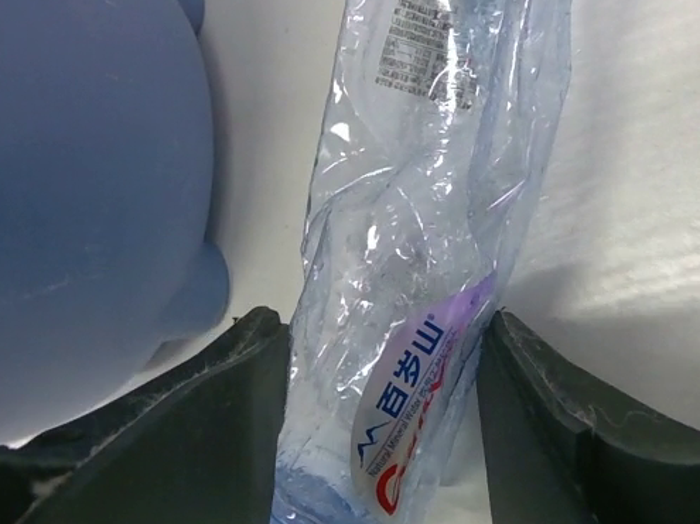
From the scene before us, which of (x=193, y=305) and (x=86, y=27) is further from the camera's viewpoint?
(x=193, y=305)

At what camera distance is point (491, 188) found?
0.438 ft

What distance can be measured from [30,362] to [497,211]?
135mm

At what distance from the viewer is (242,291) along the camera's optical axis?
0.22m

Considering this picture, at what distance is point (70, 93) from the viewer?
160 millimetres

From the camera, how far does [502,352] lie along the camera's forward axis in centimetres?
11.4

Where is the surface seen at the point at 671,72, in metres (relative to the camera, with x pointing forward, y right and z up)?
(0.124, 0.069, 0.040)

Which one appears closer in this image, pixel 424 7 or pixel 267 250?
pixel 424 7

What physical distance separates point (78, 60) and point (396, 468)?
0.13 meters

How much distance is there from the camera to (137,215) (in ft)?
0.59

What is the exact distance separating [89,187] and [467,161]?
0.10 metres

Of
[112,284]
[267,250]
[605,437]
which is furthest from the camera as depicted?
[267,250]

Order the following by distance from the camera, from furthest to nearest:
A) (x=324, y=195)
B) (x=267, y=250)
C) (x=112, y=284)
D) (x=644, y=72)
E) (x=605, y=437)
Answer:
(x=267, y=250) → (x=112, y=284) → (x=324, y=195) → (x=644, y=72) → (x=605, y=437)

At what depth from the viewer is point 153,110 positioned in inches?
7.12

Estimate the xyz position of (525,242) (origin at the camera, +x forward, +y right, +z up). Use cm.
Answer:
(14.6, 4.3, 0.5)

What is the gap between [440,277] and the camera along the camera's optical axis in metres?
0.13

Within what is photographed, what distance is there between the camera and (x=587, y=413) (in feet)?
0.27

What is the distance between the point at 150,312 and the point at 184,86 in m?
0.07

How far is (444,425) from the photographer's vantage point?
0.14 meters

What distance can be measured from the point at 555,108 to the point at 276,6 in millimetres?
115

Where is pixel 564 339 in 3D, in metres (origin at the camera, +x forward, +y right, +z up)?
(0.139, 0.050, -0.018)

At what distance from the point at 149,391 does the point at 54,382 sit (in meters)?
0.12

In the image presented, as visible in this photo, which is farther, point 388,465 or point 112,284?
point 112,284
